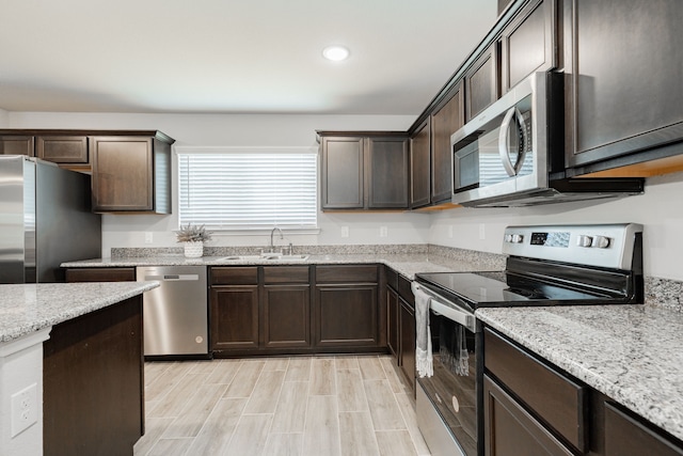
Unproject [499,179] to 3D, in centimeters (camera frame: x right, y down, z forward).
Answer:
(73, -22, 158)

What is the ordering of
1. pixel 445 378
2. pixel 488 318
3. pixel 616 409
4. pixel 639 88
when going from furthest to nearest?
pixel 445 378
pixel 488 318
pixel 639 88
pixel 616 409

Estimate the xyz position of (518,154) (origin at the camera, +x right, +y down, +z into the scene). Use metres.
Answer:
(0.70, -0.29, 1.38)

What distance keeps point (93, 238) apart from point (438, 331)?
3.56 meters

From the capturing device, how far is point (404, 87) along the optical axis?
3.12m

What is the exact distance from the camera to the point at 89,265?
10.0ft

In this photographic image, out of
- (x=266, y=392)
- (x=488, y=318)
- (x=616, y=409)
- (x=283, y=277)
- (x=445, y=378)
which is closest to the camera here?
(x=616, y=409)

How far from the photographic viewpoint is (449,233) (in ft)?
10.8

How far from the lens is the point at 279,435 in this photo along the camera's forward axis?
2.02 metres

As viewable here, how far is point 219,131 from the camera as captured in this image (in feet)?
12.4

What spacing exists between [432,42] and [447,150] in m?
0.76

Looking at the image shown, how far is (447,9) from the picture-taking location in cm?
205

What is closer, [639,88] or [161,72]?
[639,88]

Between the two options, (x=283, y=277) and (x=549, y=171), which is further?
(x=283, y=277)

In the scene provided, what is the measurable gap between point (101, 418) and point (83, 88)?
114 inches

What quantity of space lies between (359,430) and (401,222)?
2275 millimetres

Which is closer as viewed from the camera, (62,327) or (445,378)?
(62,327)

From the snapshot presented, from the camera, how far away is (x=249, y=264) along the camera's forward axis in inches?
125

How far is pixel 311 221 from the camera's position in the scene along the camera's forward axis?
3818 mm

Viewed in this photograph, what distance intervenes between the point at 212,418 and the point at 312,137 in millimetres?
2787

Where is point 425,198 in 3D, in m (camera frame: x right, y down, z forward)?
(0.71, -0.25, 2.95)

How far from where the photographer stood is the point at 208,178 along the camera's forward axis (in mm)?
3773

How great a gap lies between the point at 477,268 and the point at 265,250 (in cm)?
222
